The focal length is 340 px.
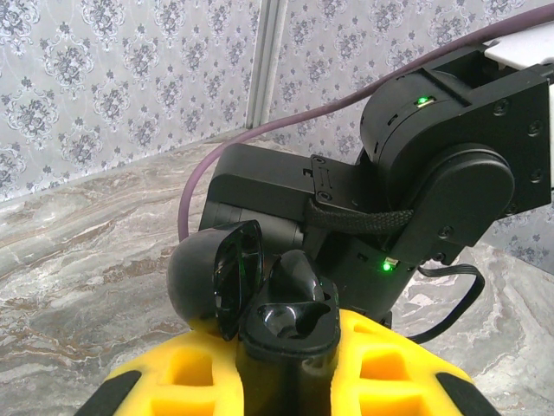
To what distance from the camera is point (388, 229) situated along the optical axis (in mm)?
145

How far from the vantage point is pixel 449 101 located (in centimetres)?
13.4

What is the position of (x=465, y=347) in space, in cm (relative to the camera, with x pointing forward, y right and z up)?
(40.0, 22.6, -16.5)

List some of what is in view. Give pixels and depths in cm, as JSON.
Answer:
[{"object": "black charging case", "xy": [290, 343], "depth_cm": 6.6}]

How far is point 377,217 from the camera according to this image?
14.3cm

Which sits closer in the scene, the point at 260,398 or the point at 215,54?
the point at 260,398

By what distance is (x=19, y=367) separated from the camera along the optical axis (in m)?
0.294

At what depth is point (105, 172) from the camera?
0.574 meters

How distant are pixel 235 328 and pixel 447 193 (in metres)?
0.104

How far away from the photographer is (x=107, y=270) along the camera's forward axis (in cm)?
39.8

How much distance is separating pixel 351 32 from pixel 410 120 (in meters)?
0.635

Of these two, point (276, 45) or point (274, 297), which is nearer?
point (274, 297)

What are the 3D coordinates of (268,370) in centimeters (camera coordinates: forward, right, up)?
(6.5, -0.1, -3.1)

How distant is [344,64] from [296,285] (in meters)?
0.721

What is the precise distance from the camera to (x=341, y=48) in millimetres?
702

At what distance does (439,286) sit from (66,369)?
458 mm

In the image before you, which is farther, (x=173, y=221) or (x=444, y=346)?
(x=173, y=221)

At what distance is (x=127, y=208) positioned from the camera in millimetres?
498
